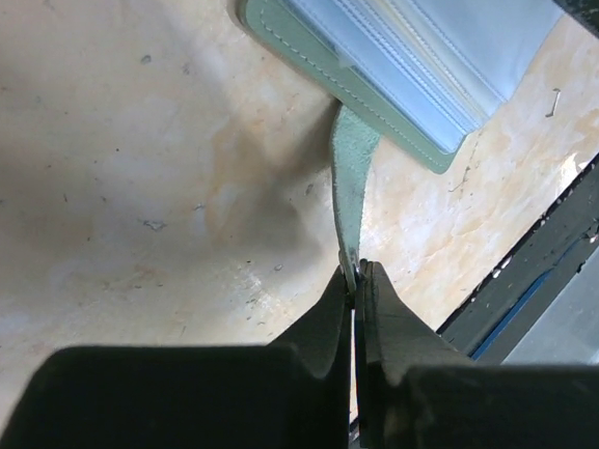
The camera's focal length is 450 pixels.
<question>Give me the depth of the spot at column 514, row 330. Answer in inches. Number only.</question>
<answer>12.6</answer>
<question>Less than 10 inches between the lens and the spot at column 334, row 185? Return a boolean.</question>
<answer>true</answer>
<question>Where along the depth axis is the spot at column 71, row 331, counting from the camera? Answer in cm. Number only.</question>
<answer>12.0</answer>
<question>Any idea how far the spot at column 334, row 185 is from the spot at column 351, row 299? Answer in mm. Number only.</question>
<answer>36</answer>
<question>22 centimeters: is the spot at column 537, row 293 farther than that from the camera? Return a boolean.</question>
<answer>true</answer>
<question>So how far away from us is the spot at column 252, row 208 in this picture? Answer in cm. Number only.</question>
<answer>13.3</answer>
